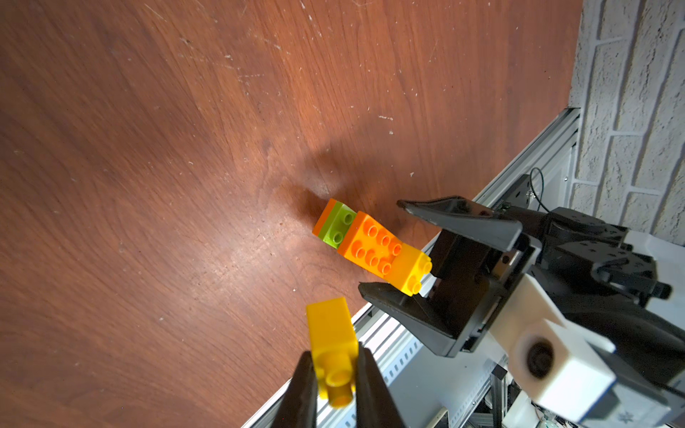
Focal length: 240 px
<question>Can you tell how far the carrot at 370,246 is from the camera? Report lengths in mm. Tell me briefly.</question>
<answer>Roughly 176 mm from the viewpoint.</answer>
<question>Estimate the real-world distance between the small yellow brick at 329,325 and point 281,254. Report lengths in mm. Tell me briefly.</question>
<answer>Just about 146 mm.</answer>
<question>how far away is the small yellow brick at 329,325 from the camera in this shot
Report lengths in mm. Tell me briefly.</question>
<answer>77 mm from the camera.</answer>
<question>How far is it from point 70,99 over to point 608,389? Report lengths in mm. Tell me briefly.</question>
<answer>About 296 mm, straight-line.</answer>
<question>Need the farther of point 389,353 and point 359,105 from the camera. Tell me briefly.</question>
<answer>The farther one is point 389,353.</answer>
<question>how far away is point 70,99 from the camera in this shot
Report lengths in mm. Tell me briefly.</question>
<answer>That's 125 mm.</answer>
